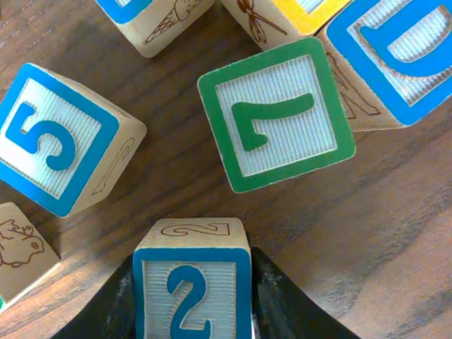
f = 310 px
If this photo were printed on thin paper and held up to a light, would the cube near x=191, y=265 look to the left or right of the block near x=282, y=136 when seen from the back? Right
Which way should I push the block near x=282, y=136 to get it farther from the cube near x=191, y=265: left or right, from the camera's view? Right
